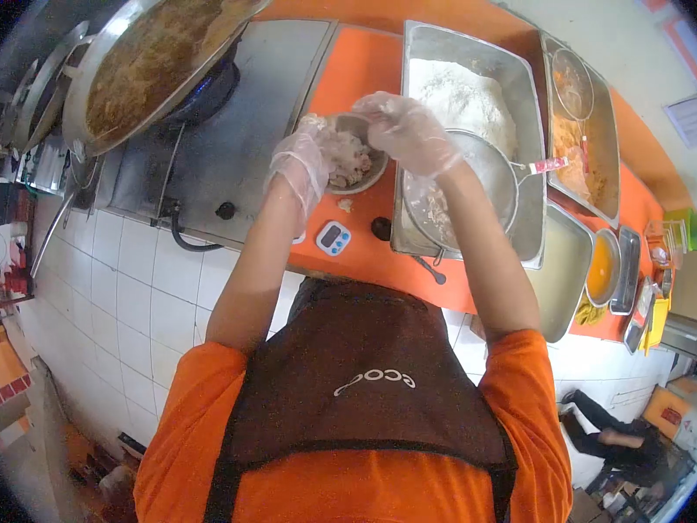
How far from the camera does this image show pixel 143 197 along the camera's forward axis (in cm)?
52.3

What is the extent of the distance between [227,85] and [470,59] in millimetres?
643

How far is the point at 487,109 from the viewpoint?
0.512 meters

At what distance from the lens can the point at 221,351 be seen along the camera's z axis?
0.990ft

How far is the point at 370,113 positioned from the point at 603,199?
2.617 ft

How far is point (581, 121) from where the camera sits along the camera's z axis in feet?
1.680

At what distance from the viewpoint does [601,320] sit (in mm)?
635

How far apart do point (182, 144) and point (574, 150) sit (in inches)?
43.87

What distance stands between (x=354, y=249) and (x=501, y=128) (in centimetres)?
48.4

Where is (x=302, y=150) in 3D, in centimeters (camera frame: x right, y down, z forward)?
(-6.0, -14.6, 32.9)

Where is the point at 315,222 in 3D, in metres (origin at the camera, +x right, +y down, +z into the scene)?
(-0.071, -0.083, 0.564)

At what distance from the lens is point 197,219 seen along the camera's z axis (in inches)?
22.30

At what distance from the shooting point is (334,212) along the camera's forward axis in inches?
22.25

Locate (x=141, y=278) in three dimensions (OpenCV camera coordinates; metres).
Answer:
(-1.446, 0.121, 1.455)

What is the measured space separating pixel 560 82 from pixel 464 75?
415mm

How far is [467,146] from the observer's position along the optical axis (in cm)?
46.2

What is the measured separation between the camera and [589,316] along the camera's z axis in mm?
629

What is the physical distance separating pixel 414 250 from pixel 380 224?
13.4 cm
